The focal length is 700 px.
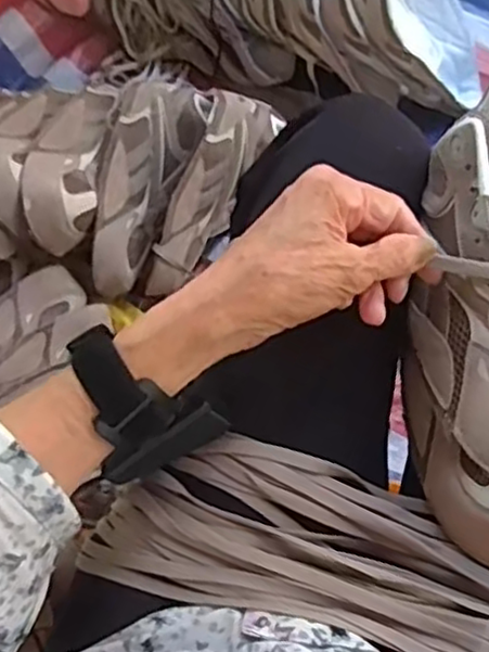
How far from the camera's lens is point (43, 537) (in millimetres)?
337

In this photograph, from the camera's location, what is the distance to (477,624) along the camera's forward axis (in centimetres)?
33.2

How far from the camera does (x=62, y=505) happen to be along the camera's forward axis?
1.093ft

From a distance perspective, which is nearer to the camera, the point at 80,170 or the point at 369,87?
the point at 80,170

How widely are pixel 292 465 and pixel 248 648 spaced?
0.331ft

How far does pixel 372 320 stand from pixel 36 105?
0.633 metres

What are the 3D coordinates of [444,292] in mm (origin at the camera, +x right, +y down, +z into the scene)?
(114, -18, 398)

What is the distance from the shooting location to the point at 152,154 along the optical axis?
0.854 meters

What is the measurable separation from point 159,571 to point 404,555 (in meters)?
0.134

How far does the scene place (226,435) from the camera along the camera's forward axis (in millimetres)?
387

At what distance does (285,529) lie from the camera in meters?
0.372

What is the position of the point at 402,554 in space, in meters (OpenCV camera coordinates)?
(0.087, 0.126, 0.367)

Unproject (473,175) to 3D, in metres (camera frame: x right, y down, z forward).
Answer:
(0.124, -0.080, 0.384)

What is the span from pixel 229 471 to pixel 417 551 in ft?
0.369

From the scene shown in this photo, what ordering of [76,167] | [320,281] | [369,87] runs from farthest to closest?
[369,87] > [76,167] > [320,281]

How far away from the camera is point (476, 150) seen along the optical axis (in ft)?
1.267

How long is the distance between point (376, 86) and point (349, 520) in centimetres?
77.5

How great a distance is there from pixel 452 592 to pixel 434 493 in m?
0.060

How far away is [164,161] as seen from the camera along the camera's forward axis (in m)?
0.860

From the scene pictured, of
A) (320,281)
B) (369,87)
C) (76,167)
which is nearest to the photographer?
(320,281)

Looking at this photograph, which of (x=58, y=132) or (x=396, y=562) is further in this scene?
(x=58, y=132)

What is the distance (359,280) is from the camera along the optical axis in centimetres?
34.8

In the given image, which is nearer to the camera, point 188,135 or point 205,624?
point 205,624
